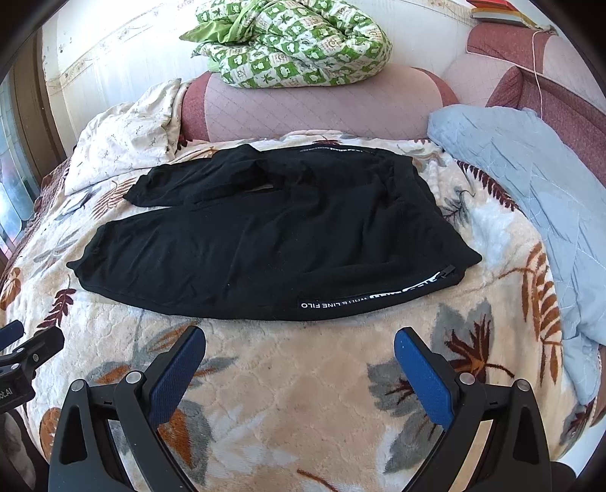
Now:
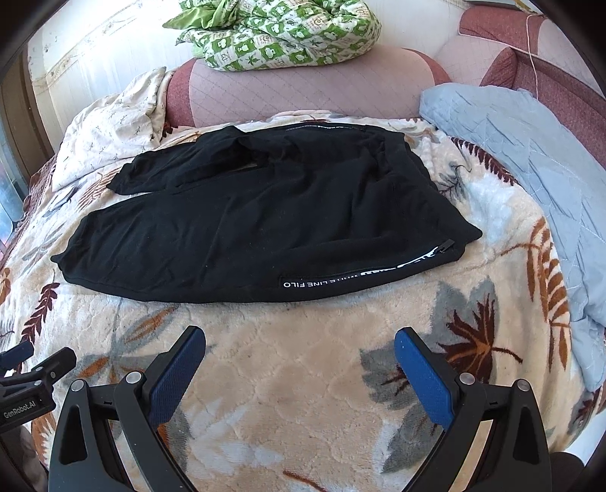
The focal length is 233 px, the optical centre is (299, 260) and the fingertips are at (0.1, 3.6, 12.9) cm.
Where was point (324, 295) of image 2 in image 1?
[336, 315]
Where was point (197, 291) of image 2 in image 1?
[220, 309]
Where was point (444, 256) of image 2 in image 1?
[445, 281]
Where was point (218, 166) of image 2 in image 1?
[236, 186]
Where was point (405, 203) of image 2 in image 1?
[411, 229]
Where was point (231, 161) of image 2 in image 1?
[249, 182]
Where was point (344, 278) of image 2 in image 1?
[355, 301]
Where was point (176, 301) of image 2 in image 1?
[200, 316]
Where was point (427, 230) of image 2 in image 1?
[431, 255]
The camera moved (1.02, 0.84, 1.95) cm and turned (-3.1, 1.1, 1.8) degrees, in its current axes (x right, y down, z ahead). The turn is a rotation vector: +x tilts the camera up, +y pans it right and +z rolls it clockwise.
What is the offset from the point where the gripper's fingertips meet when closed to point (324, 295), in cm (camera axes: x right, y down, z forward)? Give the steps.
In image 1: (336, 315)
Lens distortion: small
Without the rotation = (336, 315) rotated by (3.1, -1.1, -1.8) degrees = (333, 301)
Shift in x = 333 − 324 = 9 px, too small to triangulate
Estimated depth ≈ 16.0 cm
Right of the camera = (x − centre x) × depth / focal length = (324 − 299) × 16.0 / 233 = 1.7 cm
Down from the camera = (y − centre y) × depth / focal length = (295 − 260) × 16.0 / 233 = 2.4 cm
Offset = (right, down, depth) − fingertips = (1.7, 2.4, 16.0) − (0.1, 3.6, 12.9) = (1.6, -1.2, 3.1) cm
Between the fingers? no
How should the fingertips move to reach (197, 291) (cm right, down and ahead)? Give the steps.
In image 1: (220, 309)
Lens distortion: too large to triangulate
Estimated depth ≈ 16.1 cm
Right of the camera ≈ -7.6 cm
Down from the camera ≈ 2.3 cm
Offset = (right, down, depth) − fingertips = (-7.6, 2.3, 16.1) − (0.1, 3.6, 12.9) = (-7.7, -1.3, 3.2) cm
Between the fingers? no
